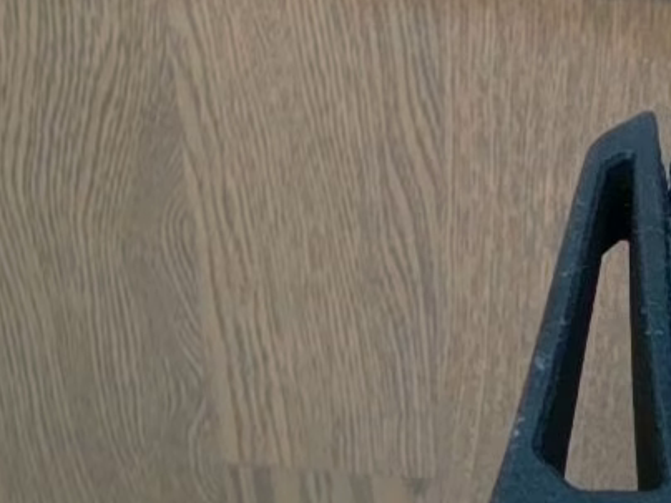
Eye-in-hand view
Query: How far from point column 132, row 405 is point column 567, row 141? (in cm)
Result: 28.7
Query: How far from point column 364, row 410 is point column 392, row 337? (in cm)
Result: 5.0
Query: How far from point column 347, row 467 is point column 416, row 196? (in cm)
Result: 17.1
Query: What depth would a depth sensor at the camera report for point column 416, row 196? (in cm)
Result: 53.1
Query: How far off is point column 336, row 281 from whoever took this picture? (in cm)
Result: 56.3
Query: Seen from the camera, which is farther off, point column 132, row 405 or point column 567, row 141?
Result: point column 132, row 405
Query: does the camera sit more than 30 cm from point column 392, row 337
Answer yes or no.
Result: Yes
